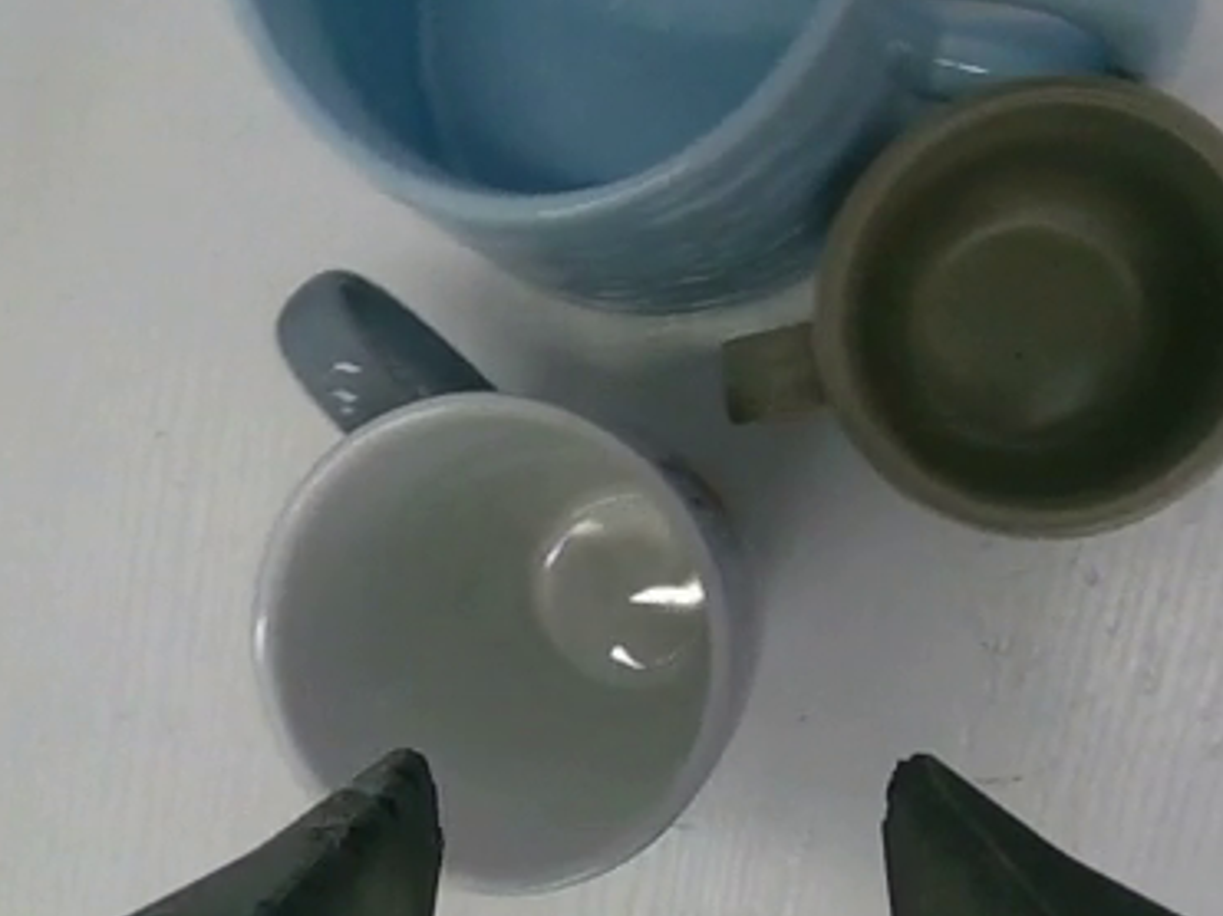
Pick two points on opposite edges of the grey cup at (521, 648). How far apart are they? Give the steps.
Real span ≈ 6.8 cm
Opposite edges: (287, 505), (714, 767)
Span in pixels = √((714 − 287)² + (767 − 505)²) = 501 px
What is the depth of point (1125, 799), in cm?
24.3
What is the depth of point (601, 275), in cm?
19.7
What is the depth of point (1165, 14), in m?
0.164
